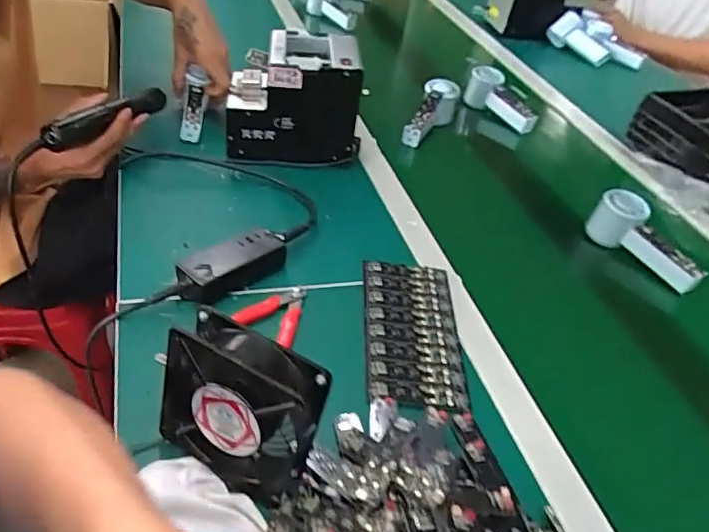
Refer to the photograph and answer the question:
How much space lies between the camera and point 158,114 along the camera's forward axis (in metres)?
0.823

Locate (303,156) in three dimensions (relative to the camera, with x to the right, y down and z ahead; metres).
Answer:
(-0.077, -0.162, 0.826)

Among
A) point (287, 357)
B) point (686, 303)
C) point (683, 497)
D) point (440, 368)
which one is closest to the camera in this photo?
point (287, 357)

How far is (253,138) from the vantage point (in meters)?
0.814

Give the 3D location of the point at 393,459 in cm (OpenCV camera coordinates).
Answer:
(3.0, 15.5, 44.8)

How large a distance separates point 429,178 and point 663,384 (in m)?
0.475

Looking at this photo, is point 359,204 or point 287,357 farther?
point 359,204

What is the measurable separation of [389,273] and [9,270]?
0.584m

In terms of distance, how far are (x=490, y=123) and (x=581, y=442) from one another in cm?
58.3

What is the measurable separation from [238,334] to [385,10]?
7.334 feet

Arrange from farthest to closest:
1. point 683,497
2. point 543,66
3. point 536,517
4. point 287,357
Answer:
point 543,66 > point 683,497 > point 536,517 > point 287,357

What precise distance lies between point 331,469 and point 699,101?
3.255 ft

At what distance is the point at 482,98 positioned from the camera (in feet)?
3.643

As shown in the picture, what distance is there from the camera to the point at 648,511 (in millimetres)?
835

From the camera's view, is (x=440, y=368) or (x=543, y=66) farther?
(x=543, y=66)

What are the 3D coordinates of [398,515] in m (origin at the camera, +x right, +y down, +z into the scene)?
(0.032, 0.185, 0.415)

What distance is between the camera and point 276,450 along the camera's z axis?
1.503 ft

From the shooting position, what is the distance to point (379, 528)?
408 mm

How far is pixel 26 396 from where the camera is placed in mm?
308

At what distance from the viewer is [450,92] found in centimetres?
98.3

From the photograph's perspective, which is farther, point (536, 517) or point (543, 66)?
point (543, 66)

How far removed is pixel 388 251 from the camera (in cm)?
72.9

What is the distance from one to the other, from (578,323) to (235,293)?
0.549 meters
